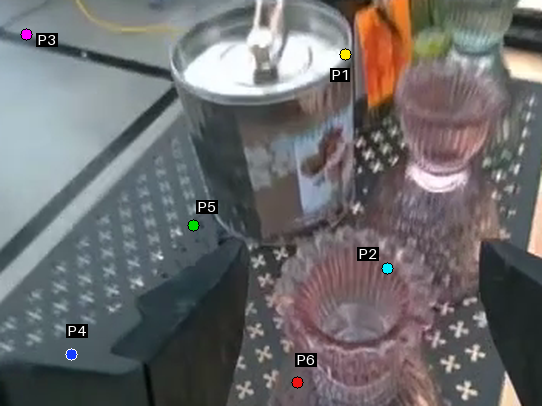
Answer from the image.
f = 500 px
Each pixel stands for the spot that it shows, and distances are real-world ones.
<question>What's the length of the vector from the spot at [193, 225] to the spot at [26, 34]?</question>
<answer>~243.6 centimetres</answer>
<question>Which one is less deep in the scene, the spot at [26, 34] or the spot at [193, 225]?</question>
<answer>the spot at [193, 225]</answer>
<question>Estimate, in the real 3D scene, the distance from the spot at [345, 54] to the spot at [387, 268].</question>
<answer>~9.6 centimetres</answer>
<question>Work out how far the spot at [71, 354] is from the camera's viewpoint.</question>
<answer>~6.4 centimetres</answer>
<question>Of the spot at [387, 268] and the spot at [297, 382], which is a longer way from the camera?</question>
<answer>the spot at [297, 382]</answer>
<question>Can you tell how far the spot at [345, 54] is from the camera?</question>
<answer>~19.1 centimetres</answer>
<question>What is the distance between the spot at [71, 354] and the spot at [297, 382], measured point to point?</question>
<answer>~13.5 centimetres</answer>
